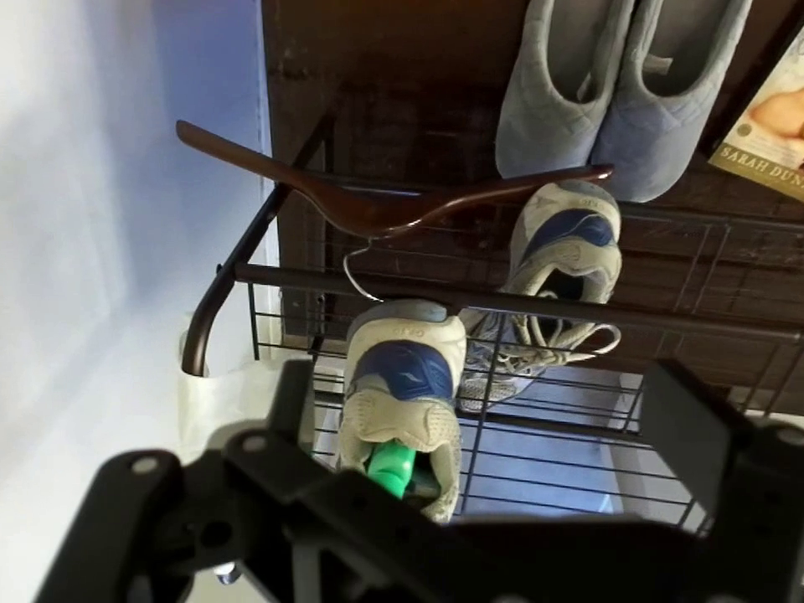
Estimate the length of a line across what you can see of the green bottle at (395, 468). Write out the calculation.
Physical span ≈ 2.9 cm
Edge pixels: (370, 456), (412, 477)
Apparent span = √((412 − 370)² + (477 − 456)²) = 47 px
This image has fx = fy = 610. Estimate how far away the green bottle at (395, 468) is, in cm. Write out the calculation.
Depth = focal length × physical span ÷ apparent span = 610 × 2.9 ÷ 47 = 37.6 cm
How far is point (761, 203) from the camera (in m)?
0.661
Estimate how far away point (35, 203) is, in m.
0.686
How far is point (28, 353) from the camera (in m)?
0.708
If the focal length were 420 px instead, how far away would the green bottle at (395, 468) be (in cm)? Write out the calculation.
Depth = focal length × physical span ÷ apparent span = 420 × 2.9 ÷ 47 = 25.9 cm
